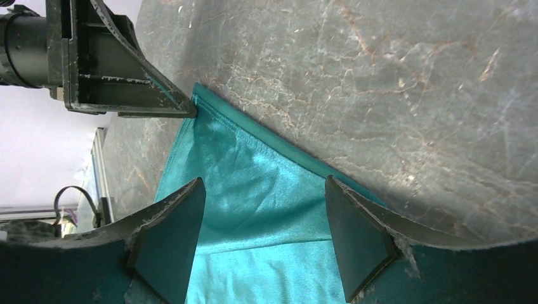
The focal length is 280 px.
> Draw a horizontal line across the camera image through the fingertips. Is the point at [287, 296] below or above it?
below
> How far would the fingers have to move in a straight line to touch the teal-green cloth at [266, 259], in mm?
69 mm
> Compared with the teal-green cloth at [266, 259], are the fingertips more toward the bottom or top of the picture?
top
